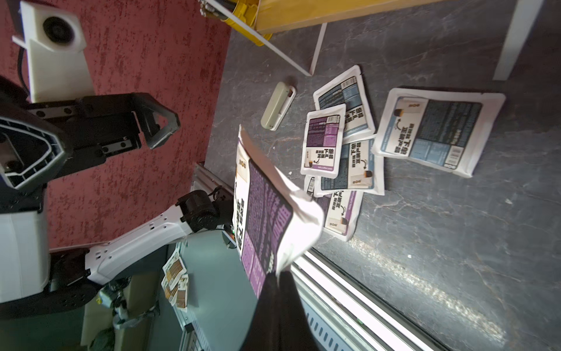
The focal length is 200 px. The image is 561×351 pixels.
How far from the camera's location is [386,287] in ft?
0.992

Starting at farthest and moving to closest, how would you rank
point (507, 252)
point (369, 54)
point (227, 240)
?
1. point (227, 240)
2. point (369, 54)
3. point (507, 252)

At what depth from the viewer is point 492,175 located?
234 mm

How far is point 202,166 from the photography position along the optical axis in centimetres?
75.3

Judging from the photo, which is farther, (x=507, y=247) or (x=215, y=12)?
(x=215, y=12)

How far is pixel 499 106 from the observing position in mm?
227

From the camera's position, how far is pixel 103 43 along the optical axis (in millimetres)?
517

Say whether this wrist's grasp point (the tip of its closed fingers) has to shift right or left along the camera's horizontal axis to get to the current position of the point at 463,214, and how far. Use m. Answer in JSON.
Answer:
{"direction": "right", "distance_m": 0.237}

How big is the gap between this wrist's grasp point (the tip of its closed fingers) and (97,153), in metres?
0.247

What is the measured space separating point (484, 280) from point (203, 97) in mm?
816

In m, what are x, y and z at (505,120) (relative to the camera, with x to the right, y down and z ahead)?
(0.268, -0.056, 0.229)

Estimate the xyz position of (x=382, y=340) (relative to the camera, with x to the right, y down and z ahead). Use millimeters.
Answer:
(162, 242, 301)

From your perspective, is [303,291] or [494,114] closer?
[494,114]

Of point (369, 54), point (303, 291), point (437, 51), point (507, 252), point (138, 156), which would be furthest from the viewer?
point (138, 156)

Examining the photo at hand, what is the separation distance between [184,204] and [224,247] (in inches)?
8.22

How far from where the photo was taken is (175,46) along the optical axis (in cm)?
62.7

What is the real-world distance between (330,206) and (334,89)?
205 mm

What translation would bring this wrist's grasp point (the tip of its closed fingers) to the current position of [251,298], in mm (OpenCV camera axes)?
(-68, 255, 414)

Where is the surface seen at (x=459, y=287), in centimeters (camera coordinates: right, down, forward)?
(23.0, 13.6, 24.7)

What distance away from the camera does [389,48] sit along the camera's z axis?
320 mm

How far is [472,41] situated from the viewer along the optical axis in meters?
0.252

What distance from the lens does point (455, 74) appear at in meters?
0.262

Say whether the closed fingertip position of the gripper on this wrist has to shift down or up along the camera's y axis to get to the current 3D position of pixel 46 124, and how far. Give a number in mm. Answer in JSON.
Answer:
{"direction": "up", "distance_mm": 83}

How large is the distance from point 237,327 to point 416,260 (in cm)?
49.5

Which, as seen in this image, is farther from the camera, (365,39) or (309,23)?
(365,39)

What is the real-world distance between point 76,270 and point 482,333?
63.9 cm

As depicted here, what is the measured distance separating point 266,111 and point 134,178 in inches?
20.45
